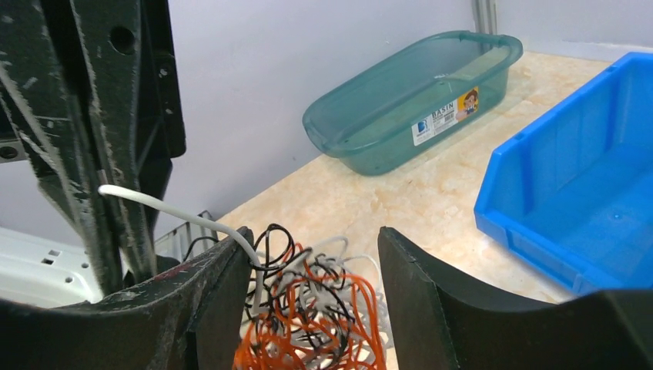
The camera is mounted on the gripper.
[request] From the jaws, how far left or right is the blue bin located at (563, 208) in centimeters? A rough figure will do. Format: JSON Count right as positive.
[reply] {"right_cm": 27}
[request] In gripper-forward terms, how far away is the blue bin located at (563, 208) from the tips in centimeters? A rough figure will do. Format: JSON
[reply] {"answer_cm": 14}
